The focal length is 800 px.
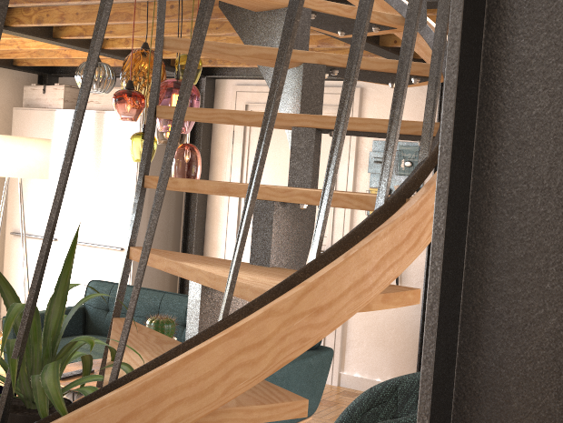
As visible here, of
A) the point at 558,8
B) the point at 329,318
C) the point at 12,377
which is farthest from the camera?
the point at 329,318

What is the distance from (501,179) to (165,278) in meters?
6.38

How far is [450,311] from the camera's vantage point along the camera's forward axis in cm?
71

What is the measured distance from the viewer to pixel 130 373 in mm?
1668

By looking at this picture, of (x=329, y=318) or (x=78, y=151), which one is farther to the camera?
(x=78, y=151)

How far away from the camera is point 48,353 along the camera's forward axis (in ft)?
6.07

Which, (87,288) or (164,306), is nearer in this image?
(164,306)

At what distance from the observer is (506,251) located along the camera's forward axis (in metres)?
0.71

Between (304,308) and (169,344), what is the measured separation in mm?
662

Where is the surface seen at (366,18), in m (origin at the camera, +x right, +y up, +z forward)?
(0.20, 0.45, 1.87)

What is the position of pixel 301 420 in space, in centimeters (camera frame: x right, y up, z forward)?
(12, -123, 474)

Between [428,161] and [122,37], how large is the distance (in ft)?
11.4

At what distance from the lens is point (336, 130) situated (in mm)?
1872

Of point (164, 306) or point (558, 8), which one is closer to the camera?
point (558, 8)

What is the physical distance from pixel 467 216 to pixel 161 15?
6.97 ft

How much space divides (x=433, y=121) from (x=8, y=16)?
3740mm

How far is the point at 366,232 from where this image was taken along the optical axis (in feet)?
6.30

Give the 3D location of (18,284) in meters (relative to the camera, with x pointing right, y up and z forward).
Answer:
(-2.30, -0.64, 7.31)

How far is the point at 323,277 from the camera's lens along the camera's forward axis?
176 cm

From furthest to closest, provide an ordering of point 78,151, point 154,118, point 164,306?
point 78,151
point 164,306
point 154,118

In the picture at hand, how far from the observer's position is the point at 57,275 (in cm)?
705

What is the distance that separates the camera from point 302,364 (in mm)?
4478

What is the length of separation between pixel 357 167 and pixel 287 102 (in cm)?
330
